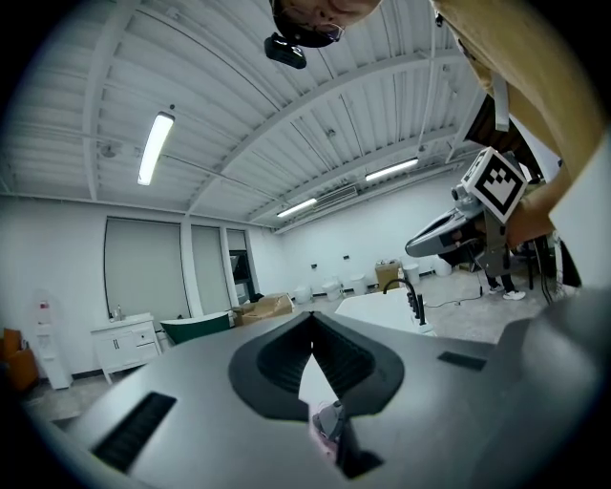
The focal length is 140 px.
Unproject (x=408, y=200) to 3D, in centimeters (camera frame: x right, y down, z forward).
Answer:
(273.8, -119.3, 343.9)

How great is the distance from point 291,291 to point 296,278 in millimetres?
538

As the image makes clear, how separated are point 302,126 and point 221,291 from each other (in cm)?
364.4

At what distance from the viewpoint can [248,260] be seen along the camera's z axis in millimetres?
4023

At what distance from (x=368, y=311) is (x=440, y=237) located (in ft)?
4.582

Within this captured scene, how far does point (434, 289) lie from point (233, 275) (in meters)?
4.583

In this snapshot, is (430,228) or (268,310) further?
(268,310)

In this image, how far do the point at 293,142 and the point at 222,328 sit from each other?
334.2cm

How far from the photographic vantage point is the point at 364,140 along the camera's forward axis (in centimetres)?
210.9

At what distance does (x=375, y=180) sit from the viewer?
11.571 feet

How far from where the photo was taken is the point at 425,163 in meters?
2.866

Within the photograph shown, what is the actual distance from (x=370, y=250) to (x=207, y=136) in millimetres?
4264

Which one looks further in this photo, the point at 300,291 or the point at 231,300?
the point at 300,291

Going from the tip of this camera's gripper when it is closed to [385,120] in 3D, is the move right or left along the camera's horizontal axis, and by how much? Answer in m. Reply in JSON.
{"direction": "right", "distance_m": 1.182}

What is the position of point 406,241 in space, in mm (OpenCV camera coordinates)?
(2627, -55, 3467)

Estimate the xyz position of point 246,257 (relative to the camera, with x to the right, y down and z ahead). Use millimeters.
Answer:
(-1824, 418, 4025)

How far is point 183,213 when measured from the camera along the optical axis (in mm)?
2546

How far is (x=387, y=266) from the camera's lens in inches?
120.57

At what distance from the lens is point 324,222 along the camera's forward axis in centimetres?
454.7

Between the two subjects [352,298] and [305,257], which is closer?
[352,298]

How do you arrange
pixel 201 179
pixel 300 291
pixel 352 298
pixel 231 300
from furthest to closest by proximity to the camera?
pixel 300 291, pixel 231 300, pixel 201 179, pixel 352 298

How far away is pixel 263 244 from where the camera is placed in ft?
14.760

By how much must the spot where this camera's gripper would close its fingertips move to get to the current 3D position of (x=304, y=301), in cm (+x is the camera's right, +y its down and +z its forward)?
(-15.4, 170.8, 406.3)

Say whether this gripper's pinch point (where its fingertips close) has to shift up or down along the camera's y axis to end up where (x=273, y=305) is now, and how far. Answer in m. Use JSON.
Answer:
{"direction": "down", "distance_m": 1.071}

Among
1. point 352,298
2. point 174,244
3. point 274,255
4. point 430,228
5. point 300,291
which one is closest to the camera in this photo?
point 430,228

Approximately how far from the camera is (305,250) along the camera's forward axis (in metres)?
4.812

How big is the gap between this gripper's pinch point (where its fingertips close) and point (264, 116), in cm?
209.0
